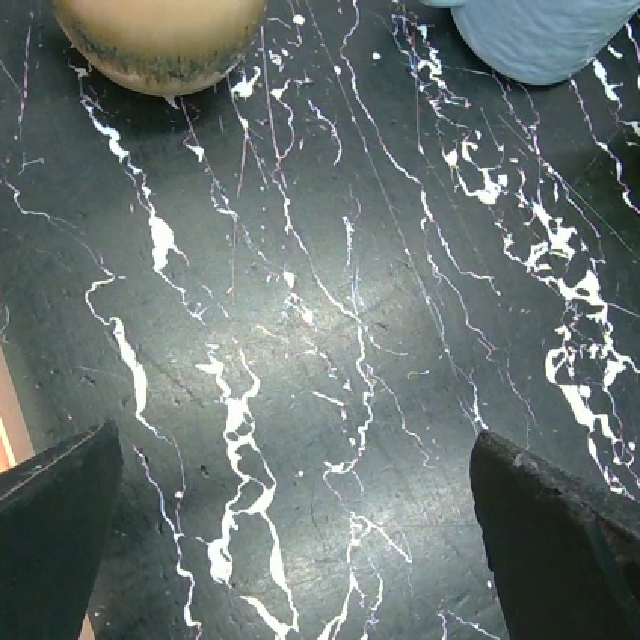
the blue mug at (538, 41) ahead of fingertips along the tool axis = 26.7cm.
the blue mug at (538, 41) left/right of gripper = Right.
